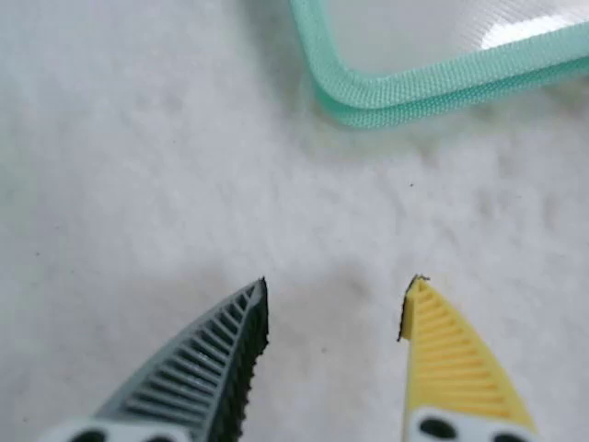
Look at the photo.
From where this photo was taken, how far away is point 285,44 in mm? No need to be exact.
approximately 162 mm
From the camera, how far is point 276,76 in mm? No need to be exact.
approximately 160 mm
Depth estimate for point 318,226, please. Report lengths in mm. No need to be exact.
approximately 148 mm
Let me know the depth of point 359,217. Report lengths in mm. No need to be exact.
approximately 148 mm
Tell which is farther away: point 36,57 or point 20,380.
point 36,57
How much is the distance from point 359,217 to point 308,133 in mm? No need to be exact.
approximately 37 mm
